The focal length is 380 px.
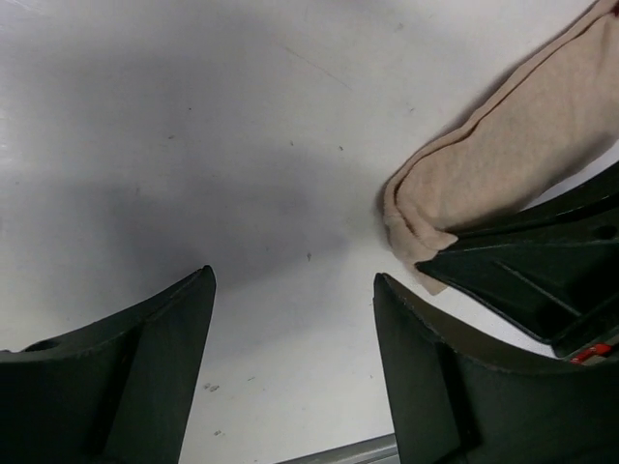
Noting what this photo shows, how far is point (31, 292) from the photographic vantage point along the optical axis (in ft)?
0.414

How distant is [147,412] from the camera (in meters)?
0.090

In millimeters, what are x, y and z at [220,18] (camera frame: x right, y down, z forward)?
(-26, -64, 112)

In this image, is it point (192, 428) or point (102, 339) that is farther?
point (192, 428)

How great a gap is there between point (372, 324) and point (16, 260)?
0.582 feet

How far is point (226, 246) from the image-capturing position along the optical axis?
0.153 meters

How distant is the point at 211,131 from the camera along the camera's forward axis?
0.418ft

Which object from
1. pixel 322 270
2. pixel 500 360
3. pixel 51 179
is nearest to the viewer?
pixel 500 360

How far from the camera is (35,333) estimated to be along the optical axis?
134mm

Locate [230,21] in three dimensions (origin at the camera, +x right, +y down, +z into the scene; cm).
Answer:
(-2.3, -6.4, 11.3)

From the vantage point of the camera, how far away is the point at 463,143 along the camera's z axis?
0.603 feet

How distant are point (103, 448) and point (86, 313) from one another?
0.255ft

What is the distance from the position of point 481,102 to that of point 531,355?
0.463ft

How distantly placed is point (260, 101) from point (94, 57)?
50mm

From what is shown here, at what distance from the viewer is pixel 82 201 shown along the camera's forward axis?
11.9 centimetres

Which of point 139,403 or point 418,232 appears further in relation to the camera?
point 418,232

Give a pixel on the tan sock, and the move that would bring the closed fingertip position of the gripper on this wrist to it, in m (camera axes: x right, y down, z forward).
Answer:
(503, 155), offset (0.109, -0.060, 0.050)

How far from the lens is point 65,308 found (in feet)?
0.442
